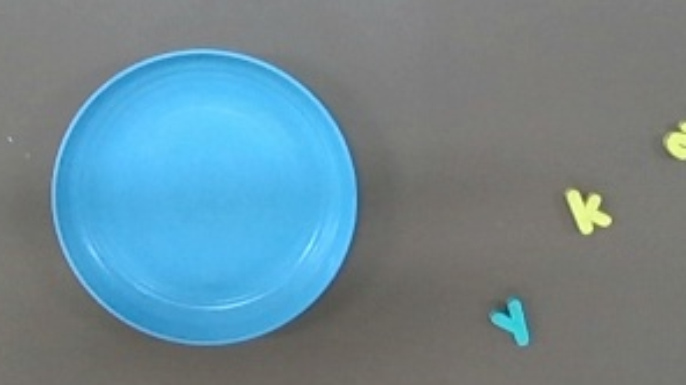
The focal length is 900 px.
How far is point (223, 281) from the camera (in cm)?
61.2
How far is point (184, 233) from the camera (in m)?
0.606
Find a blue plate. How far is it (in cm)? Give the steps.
Location: (205, 179)
Endpoints: (54, 197), (355, 197)
Size in pixels = 355 - 54 = 301 px
True size ~ 19.6 cm
Distance = focal length * true size / size in pixels = 900 * 19.6 / 301 = 58.6 cm
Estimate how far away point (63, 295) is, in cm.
62.2
